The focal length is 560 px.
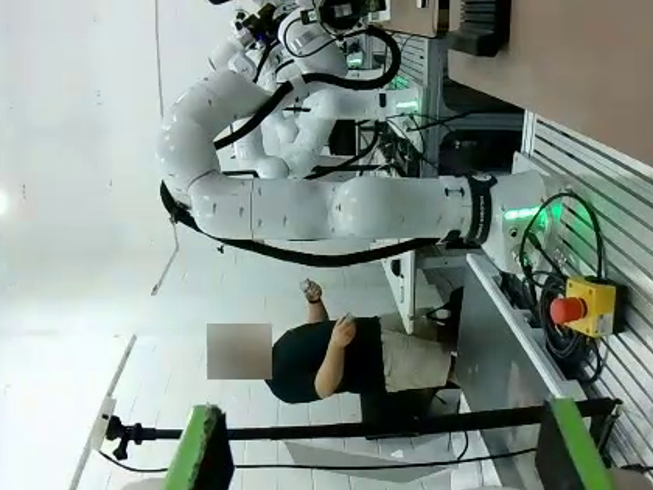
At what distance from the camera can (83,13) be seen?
4746 mm

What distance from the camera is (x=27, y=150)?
528.2 cm

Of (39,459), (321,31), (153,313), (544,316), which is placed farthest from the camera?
(153,313)

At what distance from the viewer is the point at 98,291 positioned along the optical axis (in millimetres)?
5169

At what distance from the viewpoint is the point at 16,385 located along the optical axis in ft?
12.354

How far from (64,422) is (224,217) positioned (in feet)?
10.554

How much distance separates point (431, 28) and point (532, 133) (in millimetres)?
975

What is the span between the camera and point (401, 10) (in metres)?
2.258

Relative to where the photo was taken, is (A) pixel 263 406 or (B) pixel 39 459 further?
(A) pixel 263 406

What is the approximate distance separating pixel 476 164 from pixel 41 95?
15.126ft

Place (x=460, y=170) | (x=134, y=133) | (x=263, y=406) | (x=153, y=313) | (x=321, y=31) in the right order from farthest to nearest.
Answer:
(x=134, y=133) > (x=153, y=313) > (x=263, y=406) > (x=460, y=170) > (x=321, y=31)

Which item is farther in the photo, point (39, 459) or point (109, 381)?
point (109, 381)

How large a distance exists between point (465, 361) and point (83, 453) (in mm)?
2830

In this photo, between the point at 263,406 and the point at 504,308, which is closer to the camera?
the point at 504,308

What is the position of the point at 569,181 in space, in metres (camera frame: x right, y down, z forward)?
(0.412, -0.111, 0.887)

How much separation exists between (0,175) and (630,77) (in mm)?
6243

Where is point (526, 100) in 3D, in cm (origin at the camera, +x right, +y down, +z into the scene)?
(27.2, -20.1, 71.9)

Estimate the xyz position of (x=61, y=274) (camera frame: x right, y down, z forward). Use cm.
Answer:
(-282.1, 29.8, 550.1)

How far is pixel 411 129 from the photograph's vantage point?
2039mm

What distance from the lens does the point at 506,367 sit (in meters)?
1.061

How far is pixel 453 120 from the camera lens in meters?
2.016

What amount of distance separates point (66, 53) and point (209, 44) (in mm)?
1454

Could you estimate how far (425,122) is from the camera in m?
2.017
